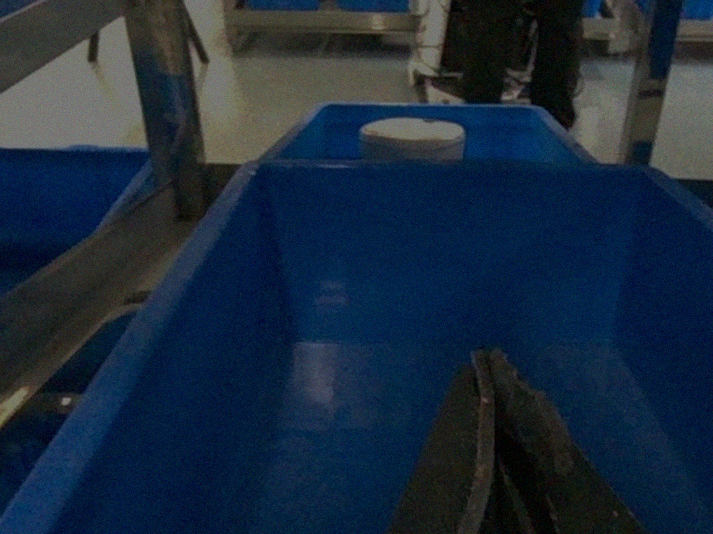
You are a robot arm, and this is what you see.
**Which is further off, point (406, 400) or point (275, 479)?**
Point (406, 400)

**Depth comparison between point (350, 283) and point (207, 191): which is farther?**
Point (207, 191)

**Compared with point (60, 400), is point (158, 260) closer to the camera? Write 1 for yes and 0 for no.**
0

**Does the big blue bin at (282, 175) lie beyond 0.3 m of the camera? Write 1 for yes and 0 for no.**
1

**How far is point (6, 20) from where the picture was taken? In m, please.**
0.655 m

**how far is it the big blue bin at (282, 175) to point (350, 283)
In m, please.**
0.115 m

